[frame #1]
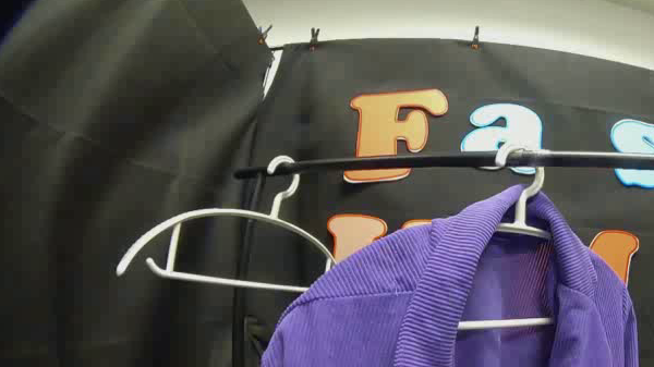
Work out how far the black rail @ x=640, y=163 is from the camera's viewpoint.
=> ~0.21 m
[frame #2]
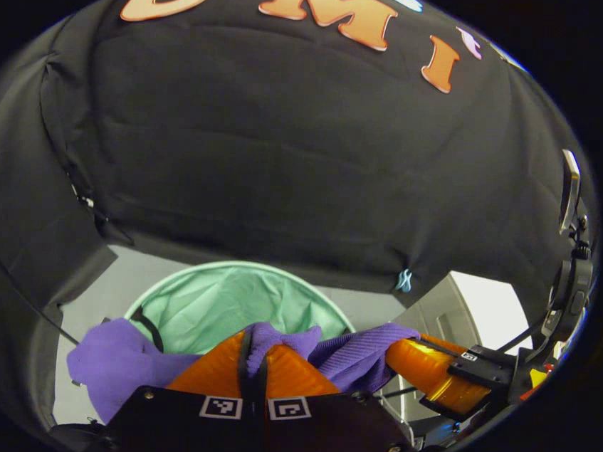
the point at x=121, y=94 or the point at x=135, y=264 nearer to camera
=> The point at x=121, y=94
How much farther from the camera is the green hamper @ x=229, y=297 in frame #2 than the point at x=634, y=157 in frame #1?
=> 0.18 m
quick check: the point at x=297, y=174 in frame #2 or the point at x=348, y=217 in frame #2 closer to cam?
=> The point at x=297, y=174 in frame #2
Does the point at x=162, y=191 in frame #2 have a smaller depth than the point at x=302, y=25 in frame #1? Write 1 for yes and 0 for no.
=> 1
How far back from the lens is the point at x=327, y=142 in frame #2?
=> ~0.61 m
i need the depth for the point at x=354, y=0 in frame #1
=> ~2.61 m
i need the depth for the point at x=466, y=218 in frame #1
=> ~0.24 m
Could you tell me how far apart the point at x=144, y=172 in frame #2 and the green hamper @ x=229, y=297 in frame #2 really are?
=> ~0.52 m
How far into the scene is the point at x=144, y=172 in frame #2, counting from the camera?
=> ~0.56 m
